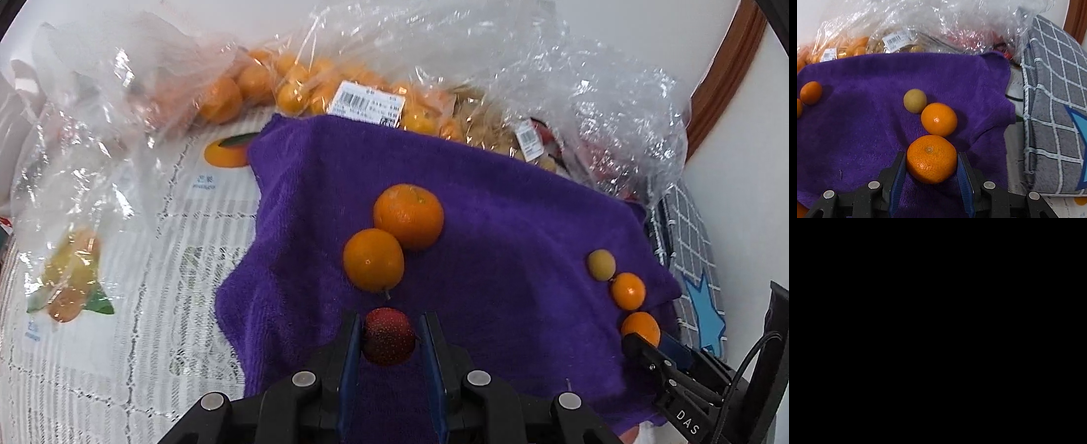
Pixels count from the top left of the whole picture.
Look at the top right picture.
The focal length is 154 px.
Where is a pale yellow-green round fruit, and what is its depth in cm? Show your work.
Location: (915, 101)
Endpoints: (915, 89), (915, 113)
Apparent size = 113 - 89 = 24 px
Physical size ≈ 2.7 cm
Depth = focal length * physical size / apparent size = 154 * 2.7 / 24 = 17.3 cm
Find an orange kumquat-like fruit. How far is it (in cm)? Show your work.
Location: (939, 119)
Endpoints: (920, 115), (957, 123)
Apparent size = sqrt((957 - 920)^2 + (123 - 115)^2) = 38 px
Physical size ≈ 3.6 cm
Depth = focal length * physical size / apparent size = 154 * 3.6 / 38 = 14.6 cm
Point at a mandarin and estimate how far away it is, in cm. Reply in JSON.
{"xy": [931, 158], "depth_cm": 10.7}
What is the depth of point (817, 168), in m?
0.132
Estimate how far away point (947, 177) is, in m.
0.110
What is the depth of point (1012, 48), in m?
0.193
